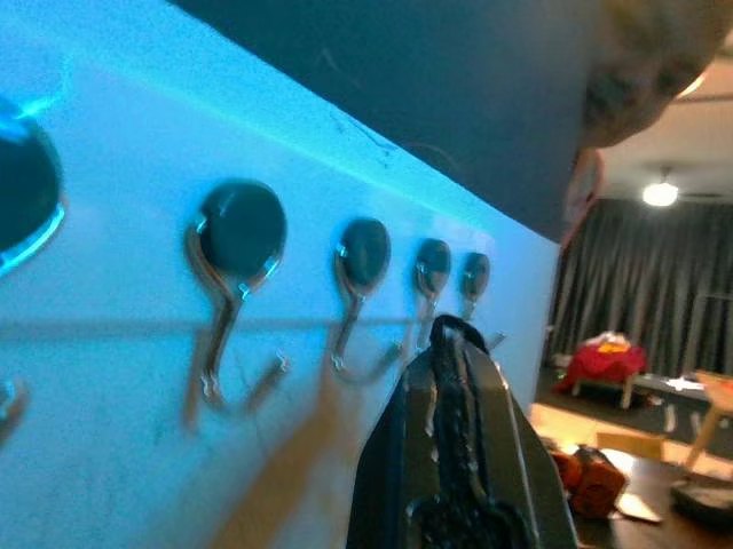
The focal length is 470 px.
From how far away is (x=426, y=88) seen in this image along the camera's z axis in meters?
0.16

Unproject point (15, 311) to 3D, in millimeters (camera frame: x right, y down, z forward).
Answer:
(-47, 5, 62)

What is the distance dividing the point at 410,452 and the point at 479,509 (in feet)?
0.04

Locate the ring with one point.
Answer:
[450,328]

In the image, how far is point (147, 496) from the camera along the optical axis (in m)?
0.08

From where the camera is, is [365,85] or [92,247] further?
[365,85]

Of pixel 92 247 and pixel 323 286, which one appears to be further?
pixel 323 286

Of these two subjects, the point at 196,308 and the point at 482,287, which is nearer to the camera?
the point at 196,308

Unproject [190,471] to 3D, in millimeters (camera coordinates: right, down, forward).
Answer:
(-35, 38, 89)

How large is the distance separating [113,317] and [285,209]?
4.0cm

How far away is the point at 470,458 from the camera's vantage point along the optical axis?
72mm

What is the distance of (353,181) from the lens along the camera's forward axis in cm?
12.2

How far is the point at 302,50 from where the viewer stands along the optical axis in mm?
107

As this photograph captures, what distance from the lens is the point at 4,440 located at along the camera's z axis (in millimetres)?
64

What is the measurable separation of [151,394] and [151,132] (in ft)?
0.14

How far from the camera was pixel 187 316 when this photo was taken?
83 mm

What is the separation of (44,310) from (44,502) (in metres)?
0.03

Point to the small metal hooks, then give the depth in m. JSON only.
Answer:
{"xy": [236, 292], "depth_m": 0.090}

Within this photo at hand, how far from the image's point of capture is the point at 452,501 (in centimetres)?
6.6
